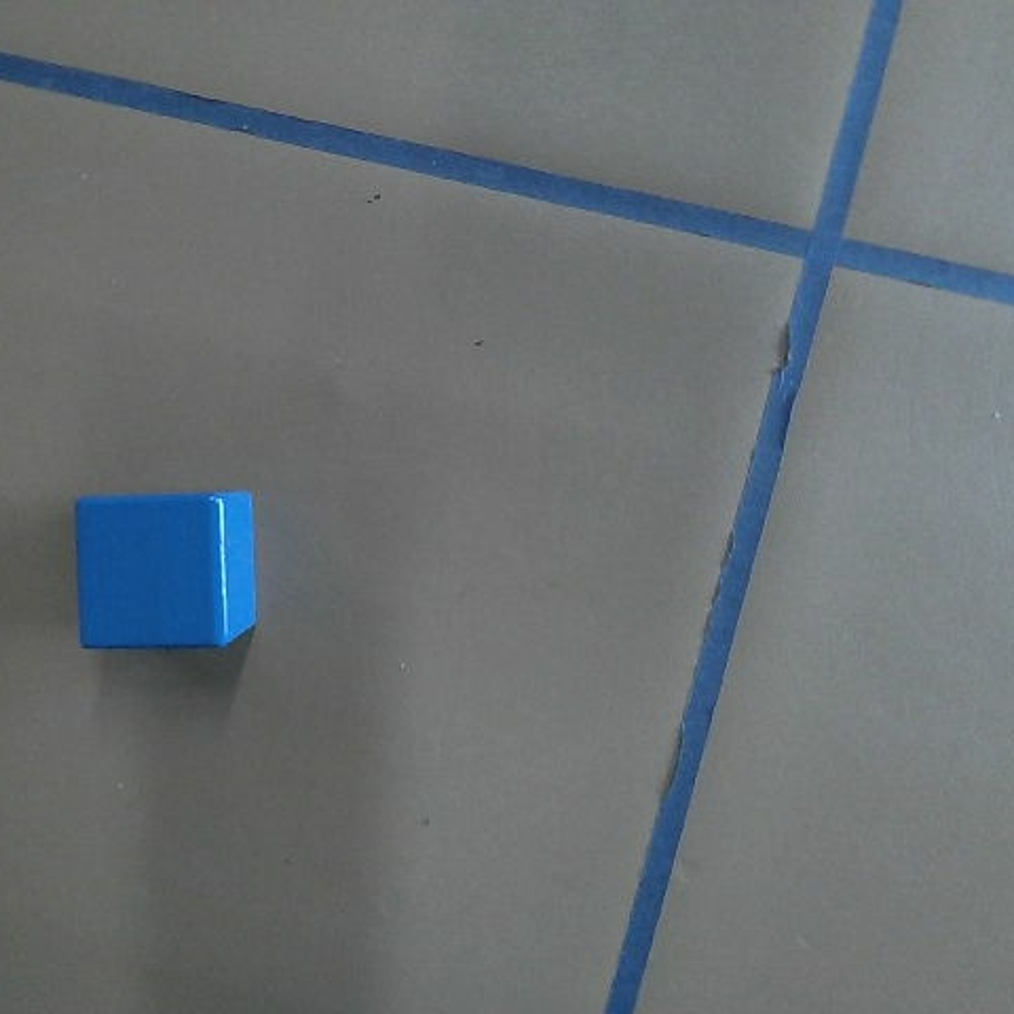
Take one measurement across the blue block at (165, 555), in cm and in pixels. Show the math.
Real span ~ 4.9 cm
Endpoints: (164, 496), (168, 648)
Span in the image = sqrt((168 - 164)**2 + (648 - 496)**2) = 152 px
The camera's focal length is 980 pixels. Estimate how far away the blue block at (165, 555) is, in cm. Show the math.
Distance from the camera = focal length * real span / span in the image = 980 * 4.9 / 152 = 31.6 cm
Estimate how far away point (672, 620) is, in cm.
35.2
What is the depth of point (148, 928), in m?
0.372
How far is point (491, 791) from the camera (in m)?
0.359
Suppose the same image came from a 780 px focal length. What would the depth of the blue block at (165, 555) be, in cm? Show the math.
Distance from the camera = focal length * real span / span in the image = 780 * 4.9 / 152 = 25.1 cm
